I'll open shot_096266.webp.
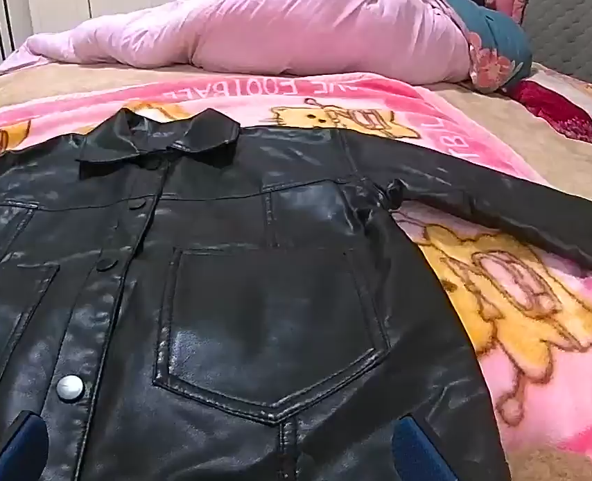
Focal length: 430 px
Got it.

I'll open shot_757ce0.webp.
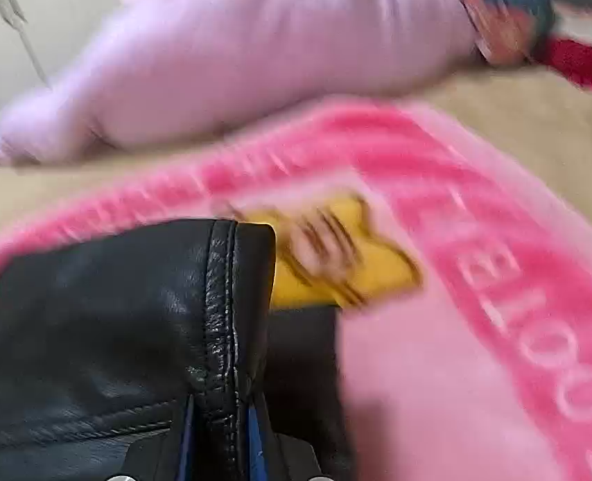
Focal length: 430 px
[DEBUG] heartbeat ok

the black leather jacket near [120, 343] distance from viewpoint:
13.2 centimeters
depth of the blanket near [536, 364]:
20.9 centimeters
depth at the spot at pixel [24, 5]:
180.6 centimeters
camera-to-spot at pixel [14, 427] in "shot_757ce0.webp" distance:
12.3 centimeters
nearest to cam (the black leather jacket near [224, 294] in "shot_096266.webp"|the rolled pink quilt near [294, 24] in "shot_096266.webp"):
the black leather jacket
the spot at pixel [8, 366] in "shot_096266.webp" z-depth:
20.4 centimeters
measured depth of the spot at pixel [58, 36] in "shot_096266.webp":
135.7 centimeters
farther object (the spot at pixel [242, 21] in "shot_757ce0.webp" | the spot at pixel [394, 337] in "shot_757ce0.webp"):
the spot at pixel [242, 21] in "shot_757ce0.webp"
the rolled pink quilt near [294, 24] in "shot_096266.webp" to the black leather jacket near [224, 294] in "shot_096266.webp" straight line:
78.7 centimeters
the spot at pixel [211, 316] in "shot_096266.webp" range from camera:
25.0 centimeters
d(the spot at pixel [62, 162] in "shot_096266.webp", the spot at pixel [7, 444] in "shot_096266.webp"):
46.0 centimeters
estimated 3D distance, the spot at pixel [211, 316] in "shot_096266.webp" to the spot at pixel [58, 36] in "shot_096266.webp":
164.9 centimeters
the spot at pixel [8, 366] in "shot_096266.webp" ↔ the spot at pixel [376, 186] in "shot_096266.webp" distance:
32.9 centimeters
